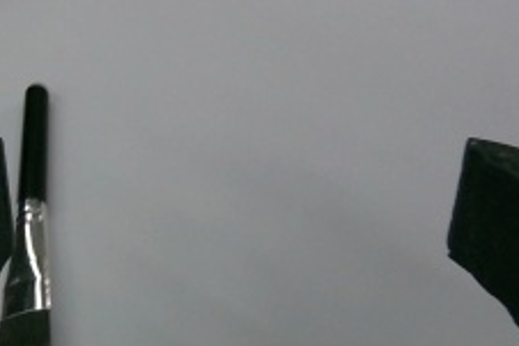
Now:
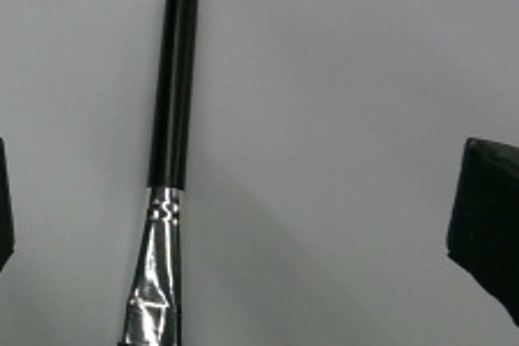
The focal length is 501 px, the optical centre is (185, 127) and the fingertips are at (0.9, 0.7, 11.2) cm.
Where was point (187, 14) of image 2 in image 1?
[41, 102]
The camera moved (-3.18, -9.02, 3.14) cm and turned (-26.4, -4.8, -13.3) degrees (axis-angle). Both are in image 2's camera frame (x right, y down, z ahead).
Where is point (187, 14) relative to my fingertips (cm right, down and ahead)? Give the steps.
Match in image 1: (41, 102)
Lens distortion: small
With the camera's turn undone = (41, 102) rotated by (26.4, 4.8, 13.3) degrees = (107, -183)
Shift in y = -183 - 14 = -197 px
Pixels from centre = -183 - 127 = -310 px
Depth = (focal length * move down - pixels from centre * move ahead) / shift = (501 * (-9.02) - (-310) * 3.14) / (-197) = (-4519.02 - (-973.4)) / (-197) = -3545.62 / (-197) = 18.0 cm
Right of the camera = (x - centre x) * depth / focal length = (187 - 185) * 18.0 / 501 = 0.1 cm
Down from the camera = (y - centre y) * depth / focal length = (14 - 127) * 18.0 / 501 = -4.1 cm
Offset = (right, down, depth) - fingertips = (0.1, -4.1, 18.0) - (0.9, 0.7, 11.2) = (-0.8, -4.8, 6.8) cm
Would the fingertips close on that exact spot? no
